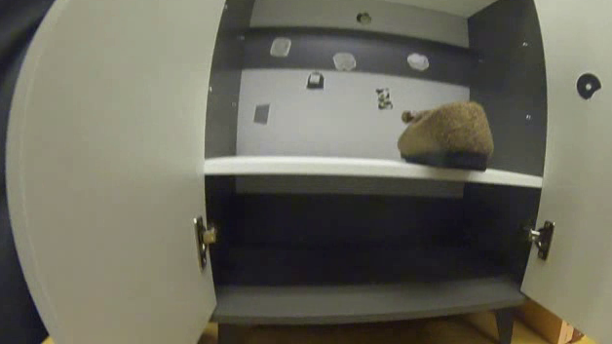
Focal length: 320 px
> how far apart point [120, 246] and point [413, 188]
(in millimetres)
About 566 millimetres.
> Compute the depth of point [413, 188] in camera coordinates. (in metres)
About 0.627 metres.
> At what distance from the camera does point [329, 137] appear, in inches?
About 25.1 inches.
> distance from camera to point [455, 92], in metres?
About 0.613 metres.
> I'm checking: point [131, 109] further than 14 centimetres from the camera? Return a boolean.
True
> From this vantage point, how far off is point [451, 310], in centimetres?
About 35.7 centimetres.
